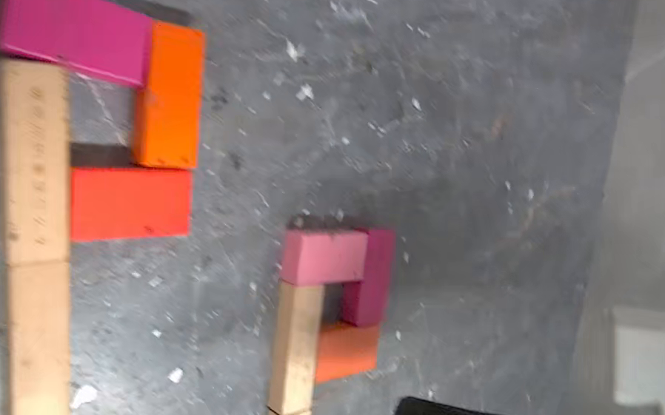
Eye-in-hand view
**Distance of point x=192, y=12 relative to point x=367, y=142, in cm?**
~15.3 cm

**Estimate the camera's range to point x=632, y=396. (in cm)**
About 21.7 cm.

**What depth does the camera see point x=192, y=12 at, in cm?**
Looks like 23.3 cm.

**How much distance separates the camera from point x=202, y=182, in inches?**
Maybe 9.9 in.

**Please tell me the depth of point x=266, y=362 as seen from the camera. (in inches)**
Its depth is about 12.0 in.

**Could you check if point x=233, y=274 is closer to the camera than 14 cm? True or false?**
false

